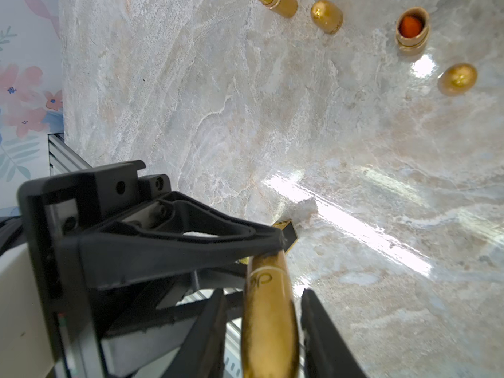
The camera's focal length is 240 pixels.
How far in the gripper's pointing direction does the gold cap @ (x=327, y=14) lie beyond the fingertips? About 14.9 centimetres.
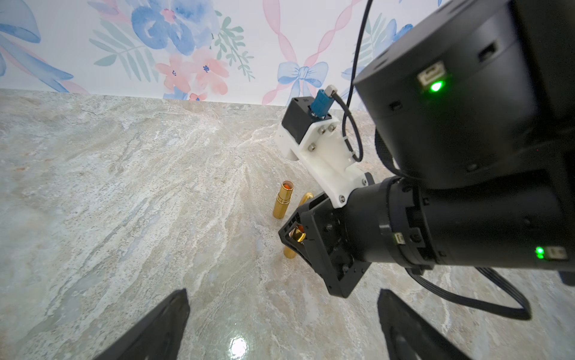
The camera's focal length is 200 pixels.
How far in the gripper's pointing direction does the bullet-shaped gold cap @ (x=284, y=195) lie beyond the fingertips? About 16.8 centimetres.
